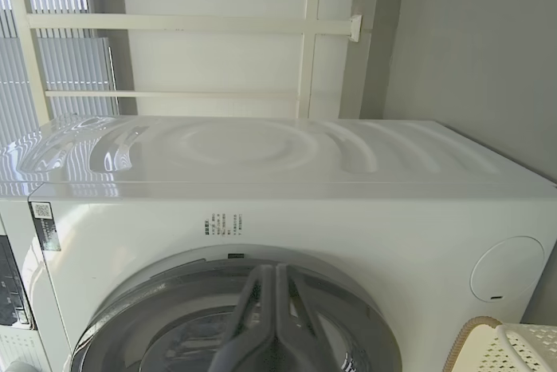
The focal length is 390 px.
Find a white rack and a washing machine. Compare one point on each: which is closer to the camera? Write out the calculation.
White rack: pixel (30, 21), depth ≈ 99.2 cm
Washing machine: pixel (115, 223), depth ≈ 45.6 cm
Compare the depths: 45.6 < 99.2
Answer: washing machine
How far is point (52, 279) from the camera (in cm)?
48.6
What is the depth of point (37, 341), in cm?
53.5
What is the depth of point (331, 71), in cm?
123.4
